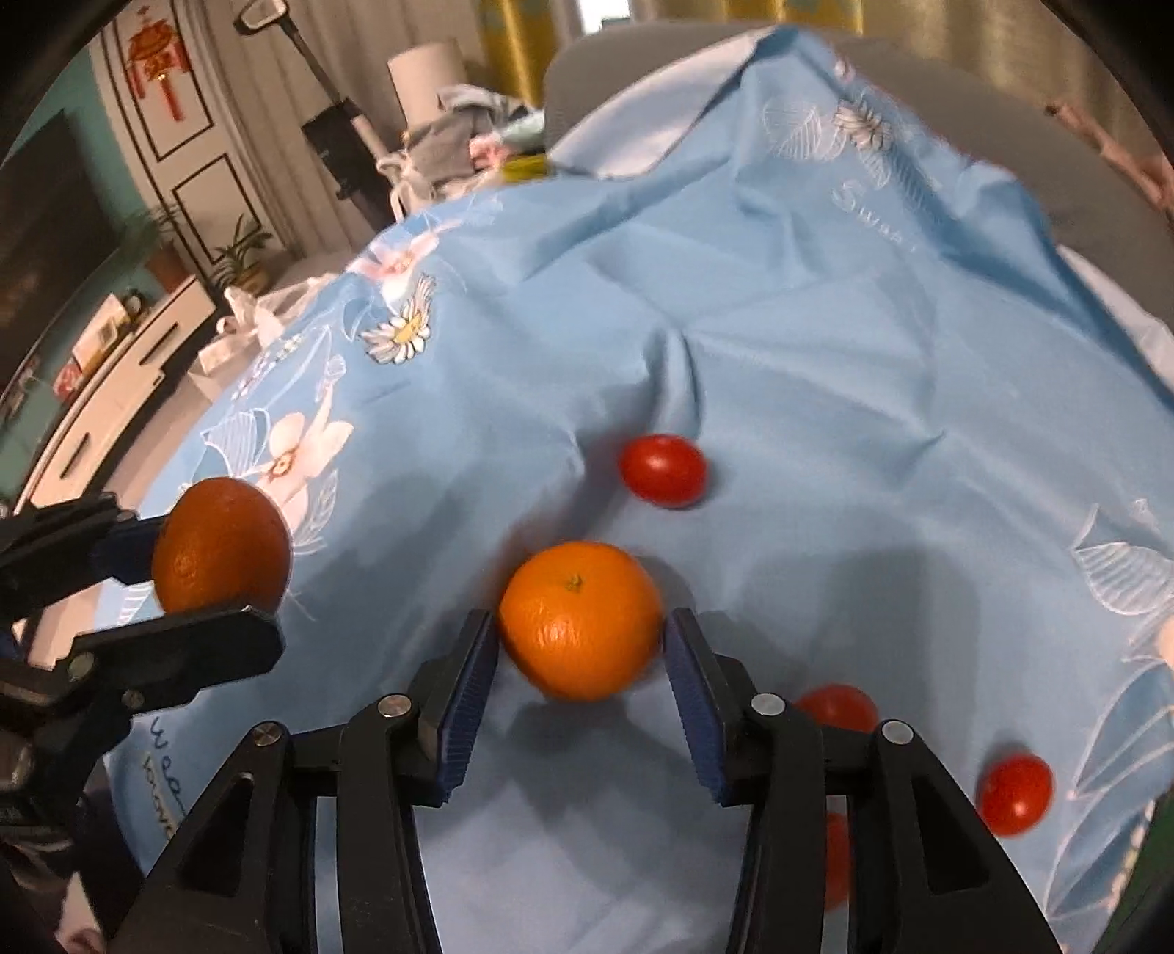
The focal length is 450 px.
the brighter red tomato at column 662, row 468_width:
0.030 meters
camera range to the brighter red tomato at column 662, row 468:
0.151 meters
distance between the blue floral cloth at column 935, row 518 and the brighter red tomato at column 662, row 468:
0.108 meters
